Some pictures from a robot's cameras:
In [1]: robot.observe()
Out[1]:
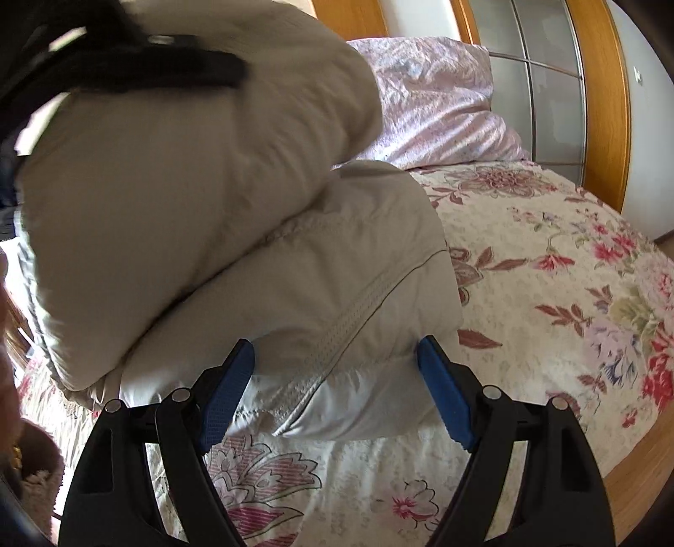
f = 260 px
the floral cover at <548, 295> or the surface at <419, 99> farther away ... the surface at <419, 99>
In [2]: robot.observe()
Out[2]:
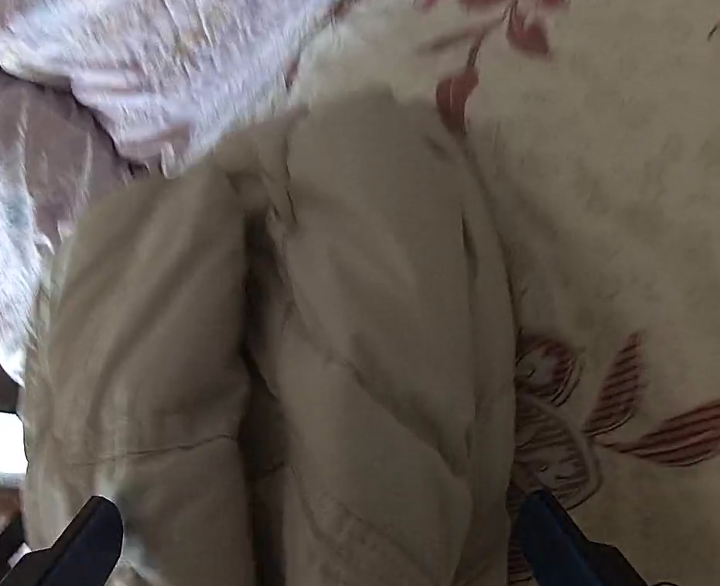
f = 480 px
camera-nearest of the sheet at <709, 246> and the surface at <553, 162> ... the sheet at <709, 246>
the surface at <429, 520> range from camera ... 87 mm
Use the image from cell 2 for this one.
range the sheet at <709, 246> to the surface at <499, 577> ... 106 mm
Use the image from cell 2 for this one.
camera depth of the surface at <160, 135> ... 381 mm
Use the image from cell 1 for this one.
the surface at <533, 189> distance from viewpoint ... 300 mm
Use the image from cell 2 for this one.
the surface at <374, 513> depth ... 86 mm
